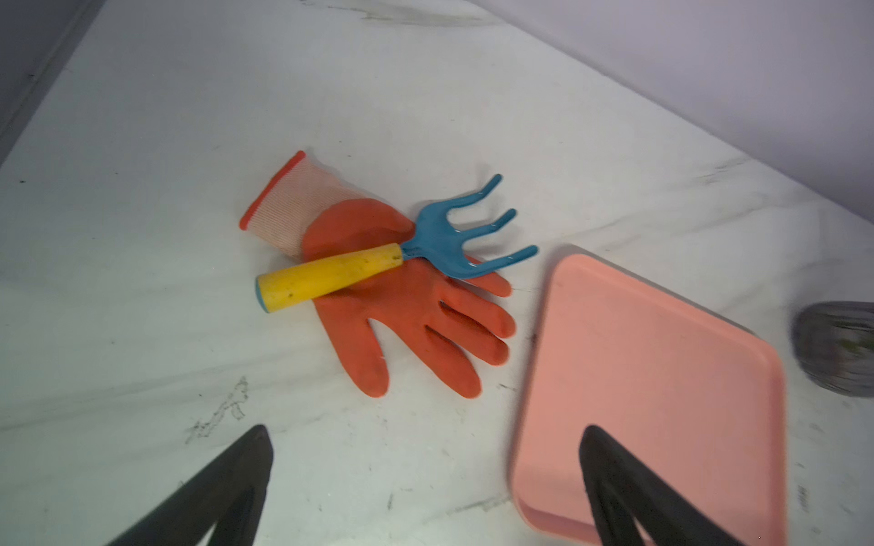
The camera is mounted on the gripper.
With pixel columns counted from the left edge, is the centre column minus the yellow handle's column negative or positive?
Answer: Positive.
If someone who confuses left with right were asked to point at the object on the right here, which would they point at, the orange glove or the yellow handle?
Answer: The yellow handle.
